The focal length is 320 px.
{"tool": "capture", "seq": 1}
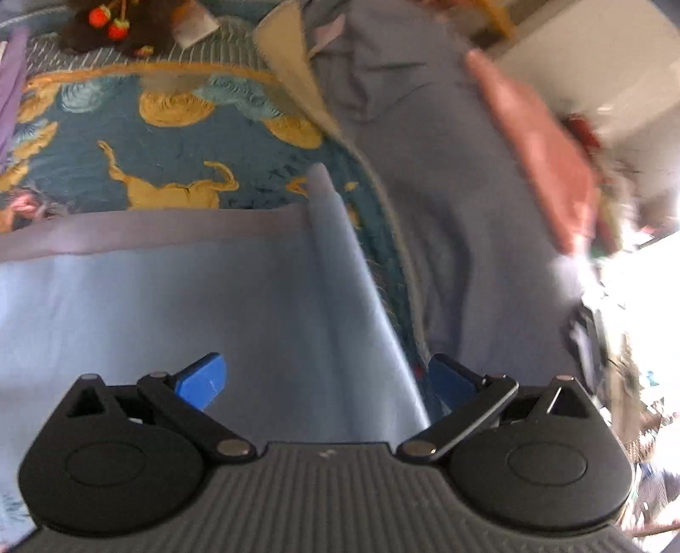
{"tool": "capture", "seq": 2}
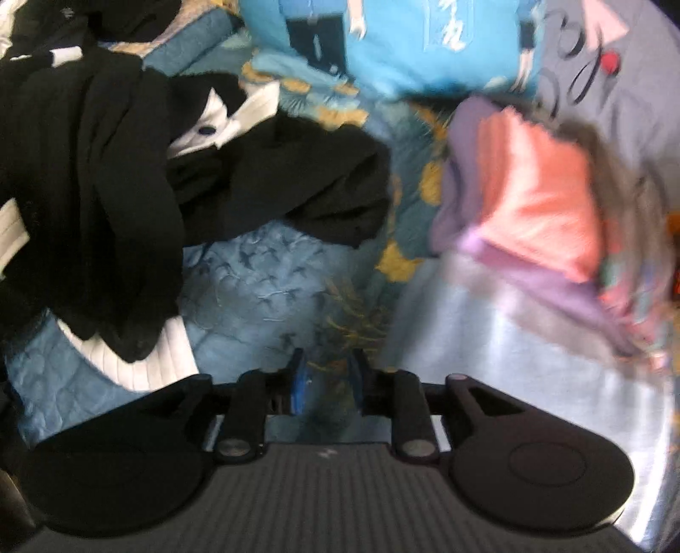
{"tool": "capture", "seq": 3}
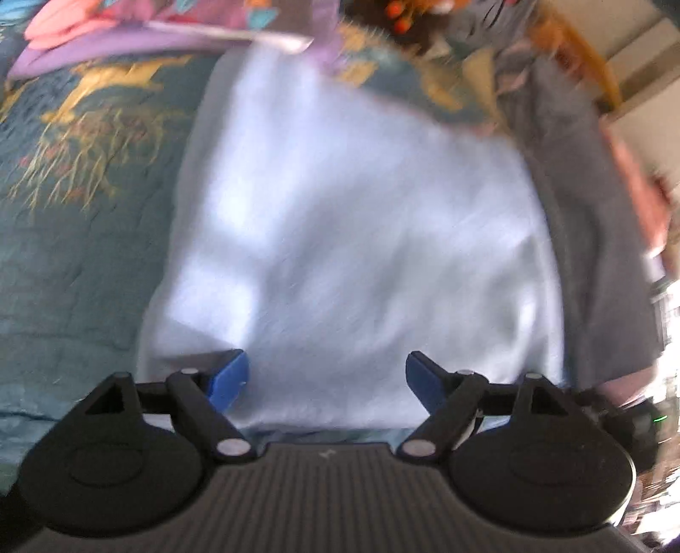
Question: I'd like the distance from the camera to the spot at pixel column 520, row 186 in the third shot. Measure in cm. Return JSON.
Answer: {"estimate_cm": 32.2}

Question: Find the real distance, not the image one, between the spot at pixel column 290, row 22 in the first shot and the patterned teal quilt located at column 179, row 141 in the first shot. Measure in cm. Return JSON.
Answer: {"estimate_cm": 30.1}

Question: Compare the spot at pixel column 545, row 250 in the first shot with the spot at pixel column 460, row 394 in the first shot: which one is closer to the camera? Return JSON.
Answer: {"estimate": "spot at pixel column 460, row 394 in the first shot"}

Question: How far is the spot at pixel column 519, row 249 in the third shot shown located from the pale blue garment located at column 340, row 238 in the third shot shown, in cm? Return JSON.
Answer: {"estimate_cm": 20.5}

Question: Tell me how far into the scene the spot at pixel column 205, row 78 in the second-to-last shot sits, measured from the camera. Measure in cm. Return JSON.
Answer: {"estimate_cm": 20.6}

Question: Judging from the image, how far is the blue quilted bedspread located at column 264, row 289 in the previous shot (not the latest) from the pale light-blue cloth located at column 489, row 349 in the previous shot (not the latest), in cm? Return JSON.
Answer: {"estimate_cm": 17.4}

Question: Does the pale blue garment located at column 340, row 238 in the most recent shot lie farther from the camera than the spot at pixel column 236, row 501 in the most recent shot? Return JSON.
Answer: {"estimate": true}

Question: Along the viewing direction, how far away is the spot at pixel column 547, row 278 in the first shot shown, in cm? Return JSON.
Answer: {"estimate_cm": 24.1}

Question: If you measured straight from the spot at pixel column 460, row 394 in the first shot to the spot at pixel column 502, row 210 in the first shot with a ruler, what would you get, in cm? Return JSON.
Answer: {"estimate_cm": 21.7}

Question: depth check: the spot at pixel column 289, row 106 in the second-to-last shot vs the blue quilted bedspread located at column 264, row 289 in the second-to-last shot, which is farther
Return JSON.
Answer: {"estimate": "spot at pixel column 289, row 106 in the second-to-last shot"}

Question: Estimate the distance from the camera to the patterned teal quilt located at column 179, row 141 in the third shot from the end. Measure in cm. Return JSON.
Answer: {"estimate_cm": 26.6}

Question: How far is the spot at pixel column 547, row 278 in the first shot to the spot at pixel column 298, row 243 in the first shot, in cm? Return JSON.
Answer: {"estimate_cm": 23.5}

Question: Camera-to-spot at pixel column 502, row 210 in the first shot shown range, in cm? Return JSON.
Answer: {"estimate_cm": 25.6}

